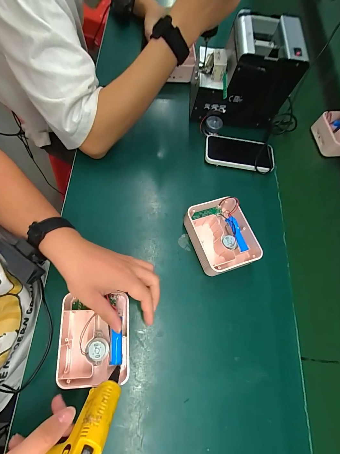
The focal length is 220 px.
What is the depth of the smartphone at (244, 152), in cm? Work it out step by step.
Edges: (205, 147), (274, 160)
Real span across the view ≈ 15.4 cm
Span in pixels = √((274 - 205)² + (160 - 147)²) = 70 px
Depth = focal length × real span / span in pixels = 220 × 15.4 / 70 = 48.4 cm
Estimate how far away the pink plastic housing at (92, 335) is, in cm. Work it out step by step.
Edges: (69, 293), (69, 389)
Real span across the view ≈ 14.5 cm
Span in pixels = 389 - 293 = 96 px
Depth = focal length × real span / span in pixels = 220 × 14.5 / 96 = 33.2 cm
